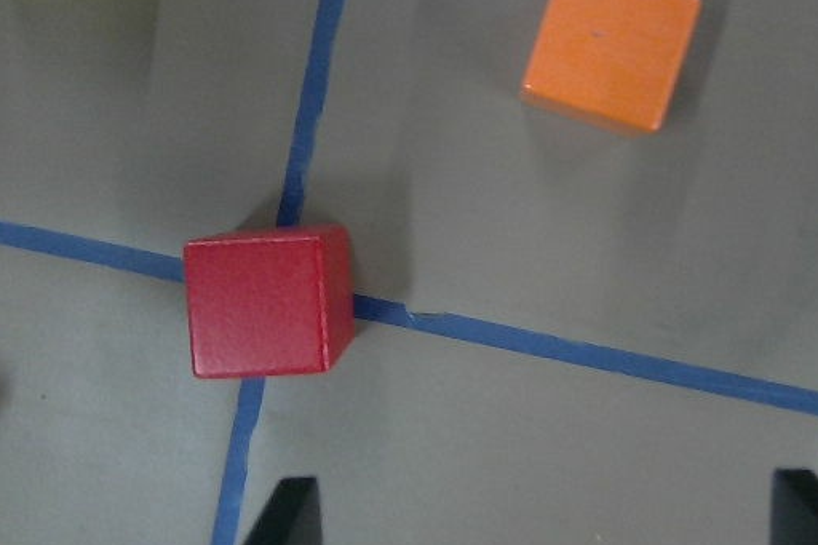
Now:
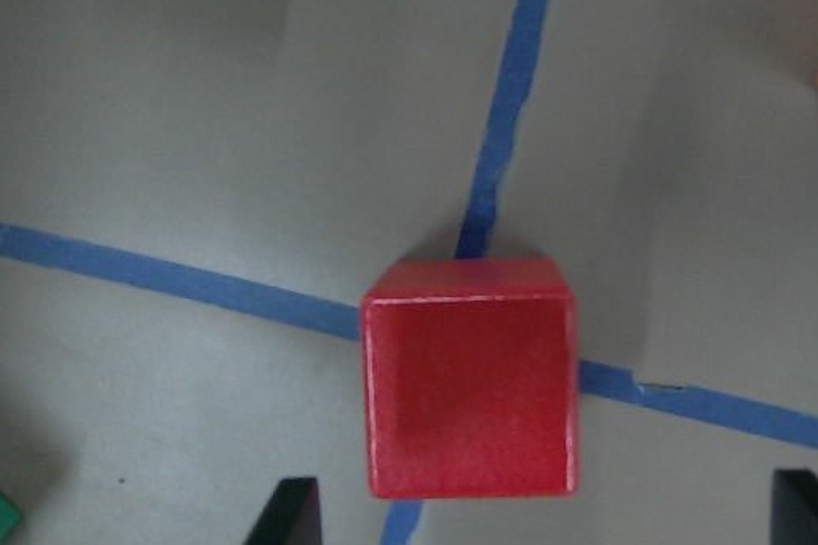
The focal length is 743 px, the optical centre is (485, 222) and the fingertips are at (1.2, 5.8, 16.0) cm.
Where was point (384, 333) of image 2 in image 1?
[198, 266]
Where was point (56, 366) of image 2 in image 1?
out of view
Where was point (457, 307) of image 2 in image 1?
[247, 247]
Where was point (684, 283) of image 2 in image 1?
[438, 240]
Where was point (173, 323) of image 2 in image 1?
[78, 280]
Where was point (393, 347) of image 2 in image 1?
[205, 276]
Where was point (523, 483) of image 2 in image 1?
[292, 364]
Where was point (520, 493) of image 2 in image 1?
[290, 371]
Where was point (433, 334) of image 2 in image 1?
[231, 266]
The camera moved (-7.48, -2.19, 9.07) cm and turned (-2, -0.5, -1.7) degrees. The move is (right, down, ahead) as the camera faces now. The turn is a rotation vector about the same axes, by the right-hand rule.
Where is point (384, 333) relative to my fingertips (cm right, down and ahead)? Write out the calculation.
Same point in image 1: (198, 266)
Lens distortion: small
With the camera's turn undone = (198, 266) rotated by (2, 0.5, 1.7) degrees = (205, 232)
Parallax in x = 205 − 384 = -179 px
Pixels from centre = 205 − 485 = -280 px
Depth = (focal length × move right − pixels from centre × move ahead) ÷ parallax = (743 × (-7.48) − (-280) × 9.07) ÷ (-179) = (-5557.64 − (-2539.6)) ÷ (-179) = -3018.04 ÷ (-179) = 16.9 cm
Right of the camera = (x − centre x) × depth ÷ focal length = (384 − 485) × 16.9 ÷ 743 = -2.3 cm
Down from the camera = (y − centre y) × depth ÷ focal length = (333 − 222) × 16.9 ÷ 743 = 2.5 cm
Offset = (right, down, depth) − fingertips = (-2.3, 2.5, 16.9) − (1.2, 5.8, 16.0) = (-3.5, -3.3, 0.9) cm
Is that point where the fingertips would close? no
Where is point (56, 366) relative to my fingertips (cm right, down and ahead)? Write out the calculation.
Same point in image 1: out of view, so can't triangulate
Depth by eye ≈ 22.2 cm
Right of the camera = (x − centre x) × depth ÷ focal length = (56 − 485) × 22.2 ÷ 743 = -12.8 cm
Down from the camera = (y − centre y) × depth ÷ focal length = (366 − 222) × 22.2 ÷ 743 = 4.3 cm
Offset = (right, down, depth) − fingertips = (-12.8, 4.3, 22.2) − (1.2, 5.8, 16.0) = (-14.0, -1.5, 6.2) cm
Is that point where the fingertips would close? no
